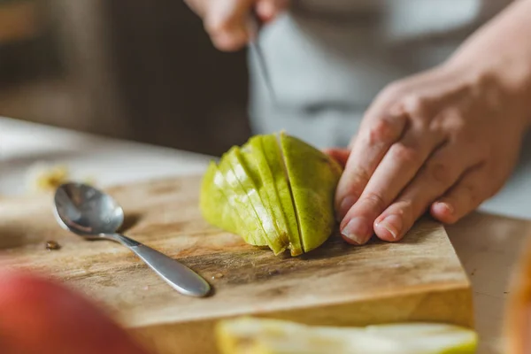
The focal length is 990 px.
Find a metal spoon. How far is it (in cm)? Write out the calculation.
Pixel: (105, 224)
Opposite edges: (56, 190), (206, 293)
Apparent span = sqrt((206 - 56)**2 + (293 - 190)**2) = 182 px
Physical span ~ 10.4 cm
Distance = focal length * physical span / apparent span = 990 * 10.4 / 182 = 56.6 cm
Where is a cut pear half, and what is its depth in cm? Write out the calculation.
Pixel: (274, 193)
Opposite edges: (202, 184), (333, 200)
Apparent span = sqrt((333 - 202)**2 + (200 - 184)**2) = 132 px
Physical span ~ 6.8 cm
Distance = focal length * physical span / apparent span = 990 * 6.8 / 132 = 51.0 cm
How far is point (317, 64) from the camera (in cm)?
69.1
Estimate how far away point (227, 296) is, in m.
0.457
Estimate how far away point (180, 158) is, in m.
0.737
